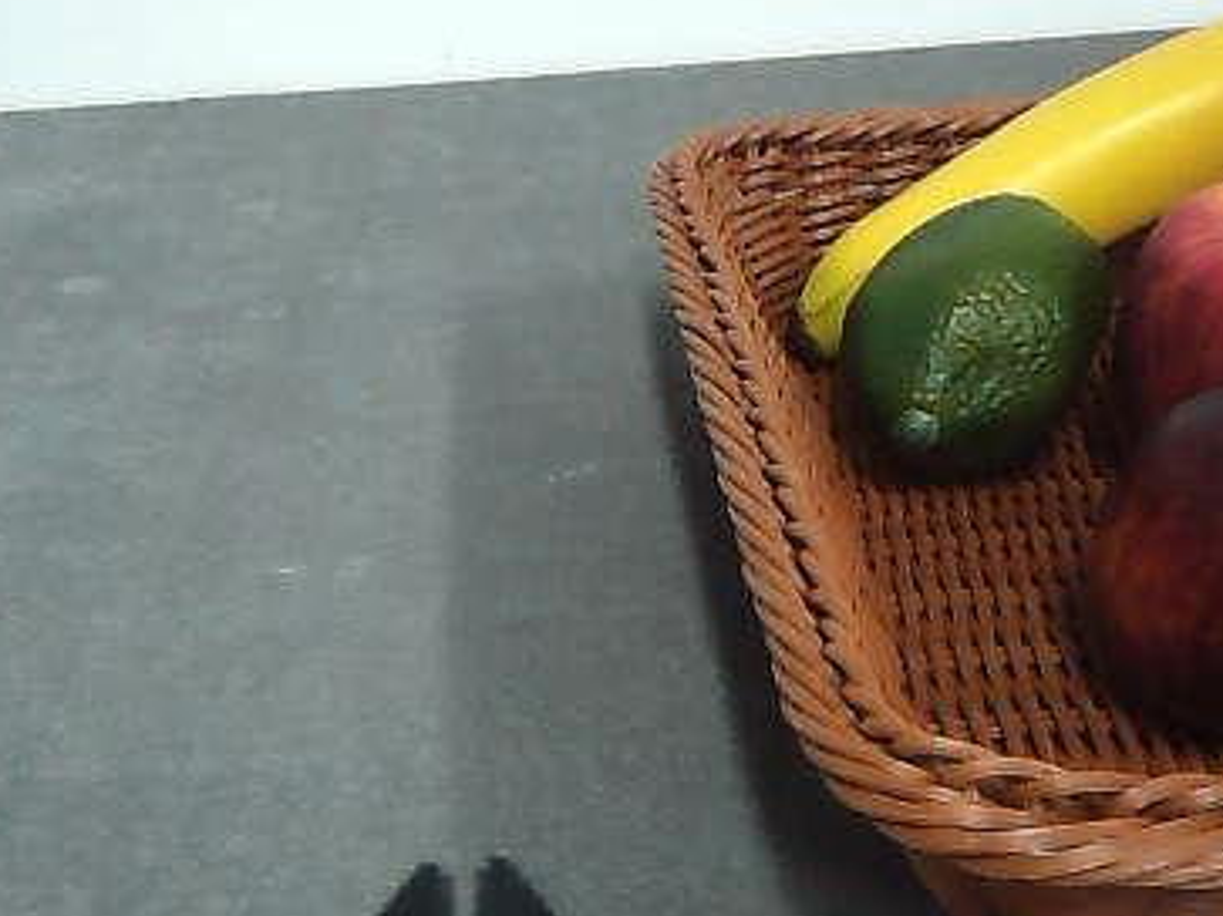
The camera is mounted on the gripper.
1. If the image centre were the origin and the x-axis pointed left, would the wicker basket at pixel (1096, 843)'s x value be negative or positive?
negative
2. Which side of the frame, left or right, holds the green fruit at pixel (975, 321)?
right
3. Suppose the right side of the image were blacked out. Would the green fruit at pixel (975, 321) be hidden?
yes
4. If this image were projected onto a see-through screen, is the wicker basket at pixel (1096, 843) on the left or right for viewers on the projector's side?
right
